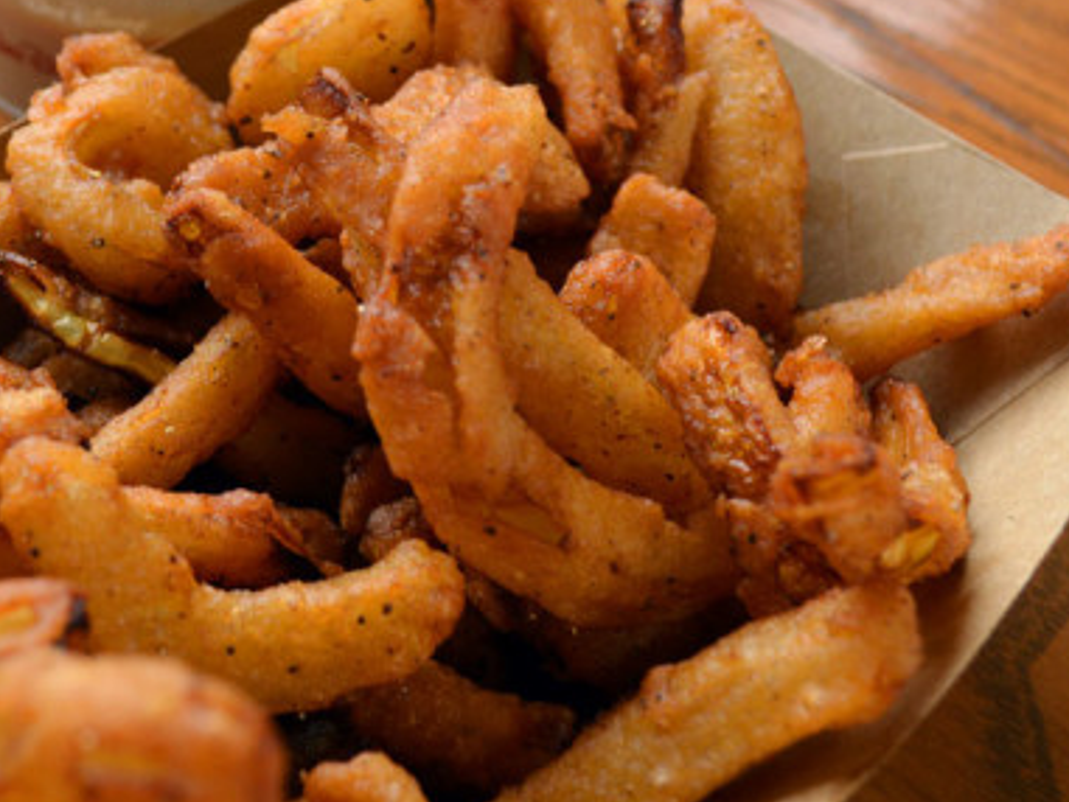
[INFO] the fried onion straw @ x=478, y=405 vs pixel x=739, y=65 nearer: The fried onion straw @ x=478, y=405
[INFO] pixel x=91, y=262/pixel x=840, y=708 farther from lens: Pixel x=91, y=262
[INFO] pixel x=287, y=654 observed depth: 21.6 centimeters
